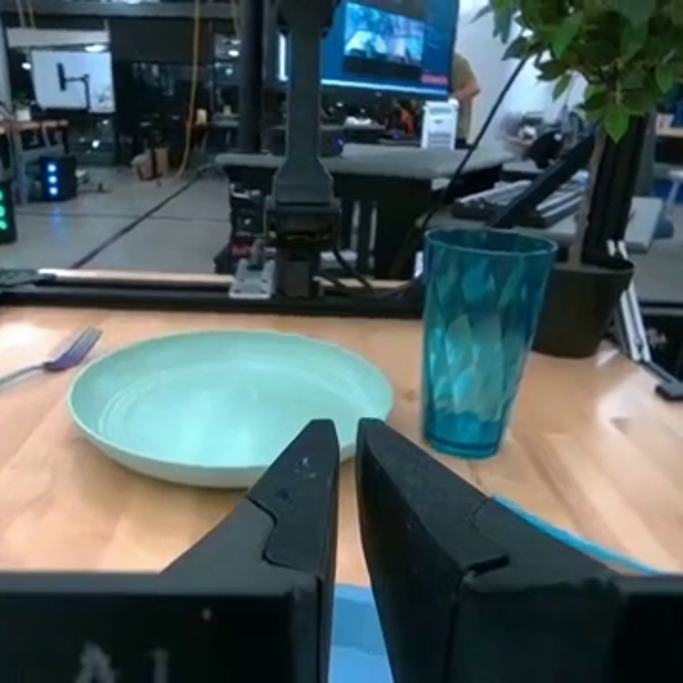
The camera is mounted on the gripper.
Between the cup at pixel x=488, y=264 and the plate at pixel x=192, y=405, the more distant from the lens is the plate.
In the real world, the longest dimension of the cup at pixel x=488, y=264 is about 16.6 centimeters.
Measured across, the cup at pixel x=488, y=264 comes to 7.1 centimeters.
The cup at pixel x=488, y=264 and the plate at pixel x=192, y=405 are 25.7 centimeters apart.
